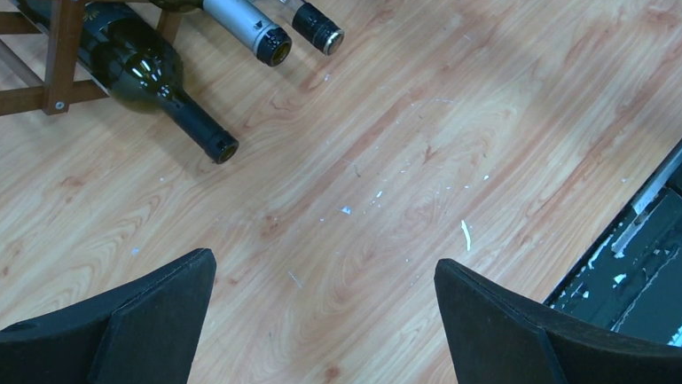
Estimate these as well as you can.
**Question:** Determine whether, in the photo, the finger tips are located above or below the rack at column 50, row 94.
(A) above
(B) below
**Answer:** B

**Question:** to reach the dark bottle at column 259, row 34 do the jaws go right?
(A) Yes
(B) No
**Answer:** B

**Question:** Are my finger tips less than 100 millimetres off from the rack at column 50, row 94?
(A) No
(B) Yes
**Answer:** A

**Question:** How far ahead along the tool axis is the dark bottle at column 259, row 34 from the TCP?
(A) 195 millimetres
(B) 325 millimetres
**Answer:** A

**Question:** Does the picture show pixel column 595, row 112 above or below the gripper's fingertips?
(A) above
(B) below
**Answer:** A

